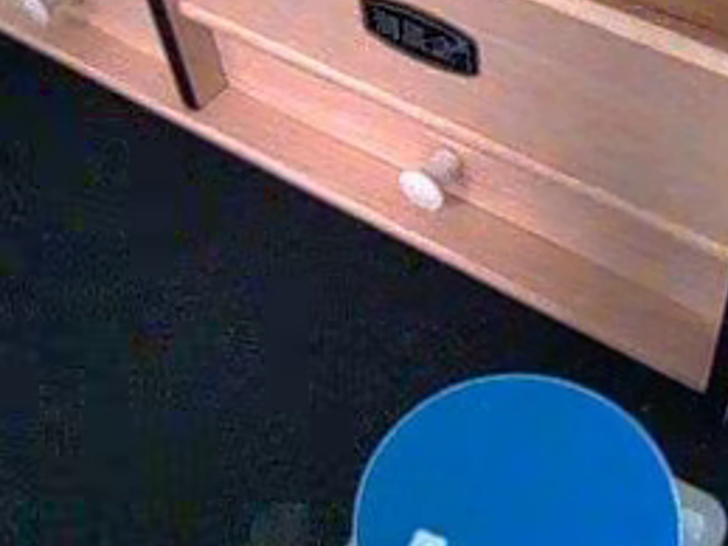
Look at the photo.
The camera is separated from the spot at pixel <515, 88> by twenty-three centimetres.
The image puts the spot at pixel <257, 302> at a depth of twenty-eight centimetres.
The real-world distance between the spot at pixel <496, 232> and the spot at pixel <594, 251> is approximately three centimetres.
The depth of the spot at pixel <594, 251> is twenty-six centimetres.
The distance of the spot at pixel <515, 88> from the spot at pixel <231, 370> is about ten centimetres.
